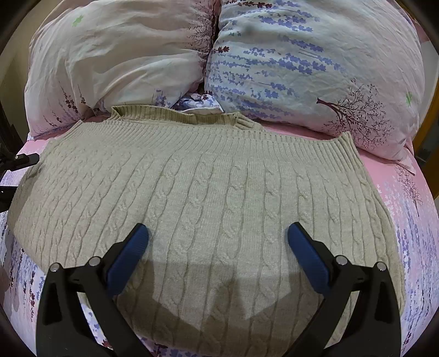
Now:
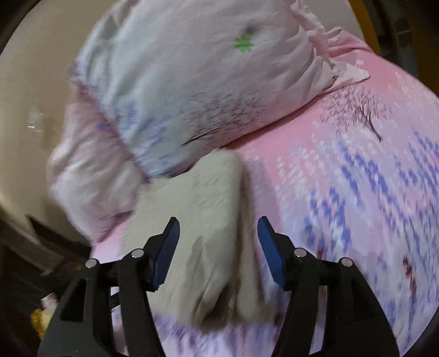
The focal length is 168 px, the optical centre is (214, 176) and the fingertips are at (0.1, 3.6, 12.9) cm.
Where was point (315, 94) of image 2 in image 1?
[394, 159]
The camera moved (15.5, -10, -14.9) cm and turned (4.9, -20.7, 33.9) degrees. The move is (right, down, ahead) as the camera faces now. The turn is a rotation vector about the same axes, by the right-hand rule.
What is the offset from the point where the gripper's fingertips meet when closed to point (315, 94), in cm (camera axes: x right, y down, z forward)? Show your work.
In image 1: (394, 159)
Lens distortion: too large to triangulate
Depth by eye: about 21.1 cm
Right of the camera: about 16.3 cm
Down from the camera: about -13.3 cm
Offset = (right, down, depth) - fingertips = (16.3, -13.3, 21.1) - (0.1, 3.6, 12.9) = (16.2, -16.9, 8.2) cm
Is that point where the fingertips would close? no
